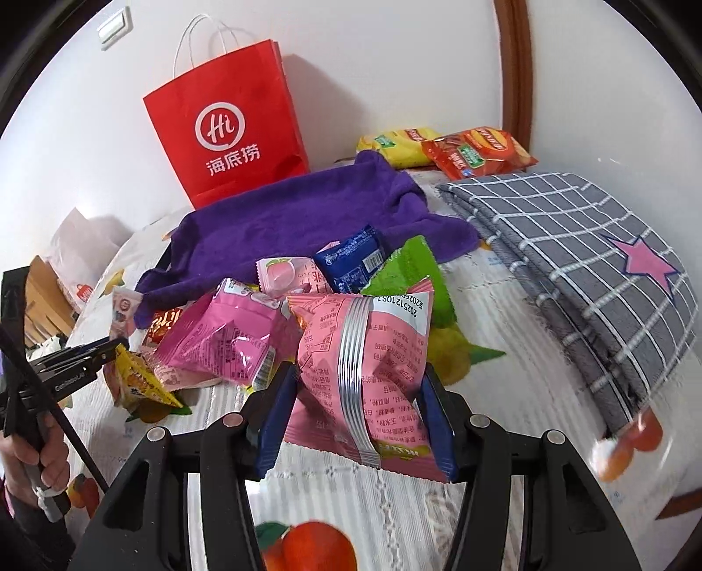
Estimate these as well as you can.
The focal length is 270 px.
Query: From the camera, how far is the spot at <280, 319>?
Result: 7 in
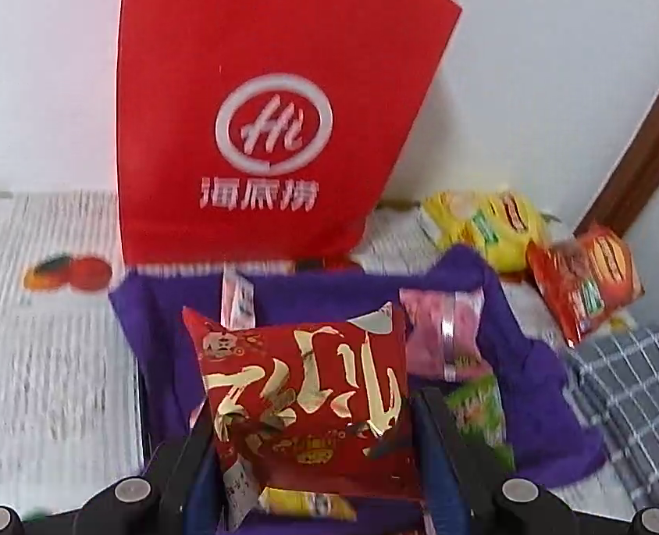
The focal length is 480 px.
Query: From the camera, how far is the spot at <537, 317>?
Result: 19 in
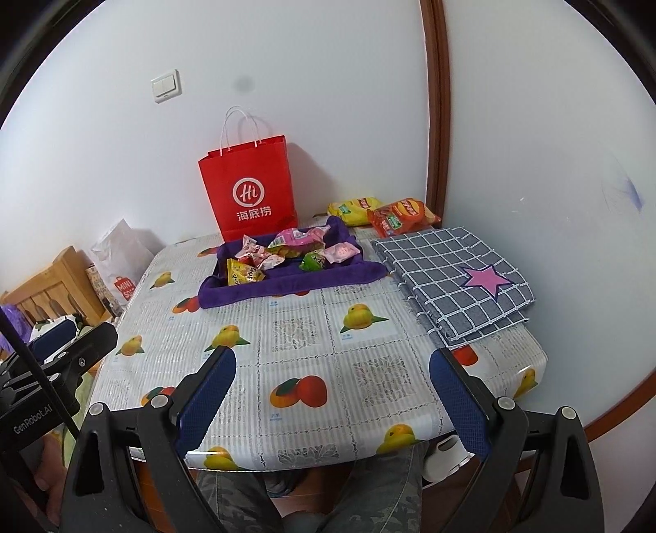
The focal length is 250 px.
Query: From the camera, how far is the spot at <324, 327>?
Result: 17 in
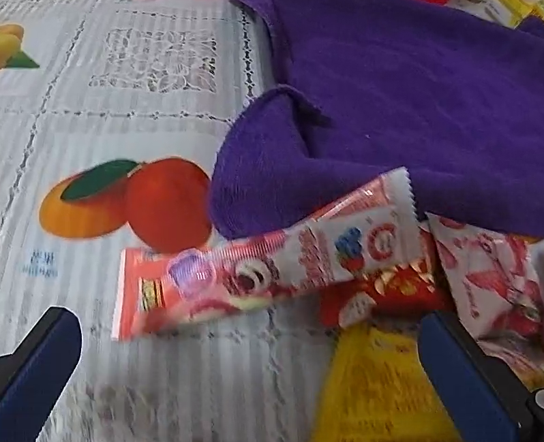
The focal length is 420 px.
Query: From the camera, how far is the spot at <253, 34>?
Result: 11 in
